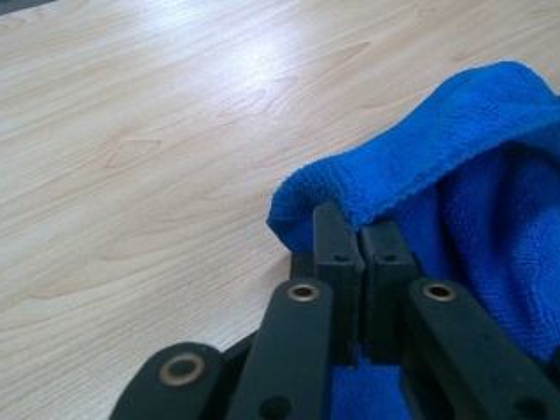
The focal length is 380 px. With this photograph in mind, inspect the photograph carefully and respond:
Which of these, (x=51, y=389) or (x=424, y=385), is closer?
(x=424, y=385)

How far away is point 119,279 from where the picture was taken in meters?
0.172

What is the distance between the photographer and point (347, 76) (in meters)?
0.257

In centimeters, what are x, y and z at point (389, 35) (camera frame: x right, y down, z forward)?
(8.5, -13.5, 28.8)

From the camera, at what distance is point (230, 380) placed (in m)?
0.062

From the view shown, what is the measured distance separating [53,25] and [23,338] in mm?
238

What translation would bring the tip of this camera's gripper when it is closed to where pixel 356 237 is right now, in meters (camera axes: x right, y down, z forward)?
(0.000, -0.001, -0.018)

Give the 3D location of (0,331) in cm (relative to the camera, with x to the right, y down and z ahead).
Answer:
(-11.1, 4.9, 16.0)

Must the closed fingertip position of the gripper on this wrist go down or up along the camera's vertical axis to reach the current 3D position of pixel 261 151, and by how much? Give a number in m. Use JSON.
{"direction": "up", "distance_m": 0.041}

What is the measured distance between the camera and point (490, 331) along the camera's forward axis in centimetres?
5.8

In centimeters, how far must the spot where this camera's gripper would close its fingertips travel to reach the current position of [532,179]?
8.6

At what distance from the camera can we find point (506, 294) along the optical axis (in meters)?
0.130

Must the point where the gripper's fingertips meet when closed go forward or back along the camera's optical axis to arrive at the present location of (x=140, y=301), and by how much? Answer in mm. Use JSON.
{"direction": "forward", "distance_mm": 54}

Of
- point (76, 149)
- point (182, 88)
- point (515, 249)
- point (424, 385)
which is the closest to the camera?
point (424, 385)

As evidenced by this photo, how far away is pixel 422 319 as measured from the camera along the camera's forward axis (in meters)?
0.063

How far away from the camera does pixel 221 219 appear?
19.0 centimetres

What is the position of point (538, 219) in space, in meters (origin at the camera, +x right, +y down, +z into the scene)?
(0.101, 0.004, 0.140)

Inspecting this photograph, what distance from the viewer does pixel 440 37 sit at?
11.31 inches

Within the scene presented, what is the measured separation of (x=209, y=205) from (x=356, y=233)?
114 mm

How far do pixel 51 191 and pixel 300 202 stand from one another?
0.141 metres

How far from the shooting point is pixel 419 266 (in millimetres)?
80

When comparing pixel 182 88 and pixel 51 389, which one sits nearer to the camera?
pixel 51 389

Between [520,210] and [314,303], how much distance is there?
117mm

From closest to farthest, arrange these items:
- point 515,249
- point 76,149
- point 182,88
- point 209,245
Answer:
1. point 515,249
2. point 209,245
3. point 76,149
4. point 182,88

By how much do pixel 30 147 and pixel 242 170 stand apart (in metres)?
0.118

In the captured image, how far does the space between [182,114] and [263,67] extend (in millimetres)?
68

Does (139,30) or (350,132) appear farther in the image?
(139,30)
